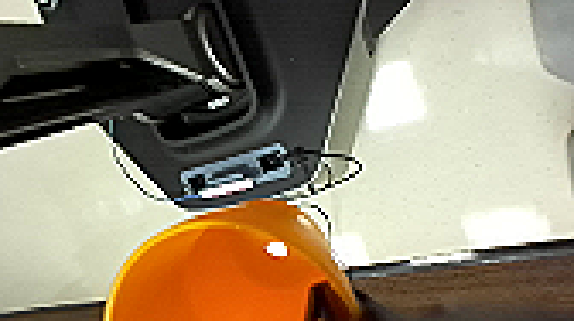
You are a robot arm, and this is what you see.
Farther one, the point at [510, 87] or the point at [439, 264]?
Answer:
Farther: the point at [439, 264]
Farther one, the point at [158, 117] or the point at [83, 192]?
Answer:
Farther: the point at [83, 192]
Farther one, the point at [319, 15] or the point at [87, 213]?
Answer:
Farther: the point at [87, 213]
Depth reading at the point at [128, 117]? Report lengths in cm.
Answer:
Its depth is about 59 cm.
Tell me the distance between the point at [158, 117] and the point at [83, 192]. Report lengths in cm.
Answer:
Close to 91 cm.
